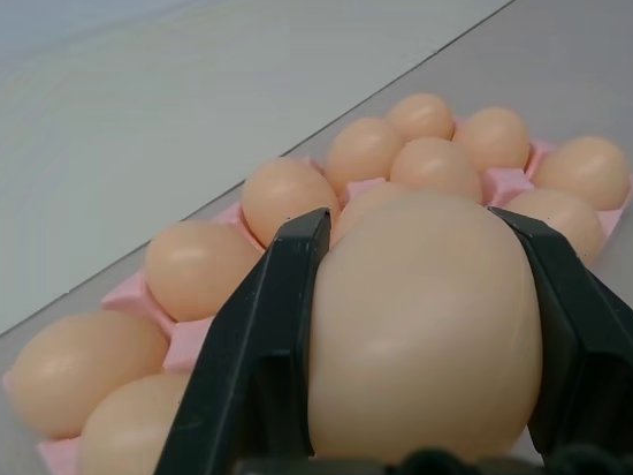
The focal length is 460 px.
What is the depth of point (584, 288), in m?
0.067
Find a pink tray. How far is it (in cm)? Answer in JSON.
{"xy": [139, 299], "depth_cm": 16.2}
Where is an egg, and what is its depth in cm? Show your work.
Pixel: (420, 328)
Edge pixels: (313, 326), (540, 326)
Size in the image = 540 - 313 = 227 px
Real size ≈ 3.3 cm
Depth = focal length * real size / size in the image = 460 * 3.3 / 227 = 6.7 cm
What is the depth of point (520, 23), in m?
0.488
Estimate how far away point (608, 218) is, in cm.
19.1
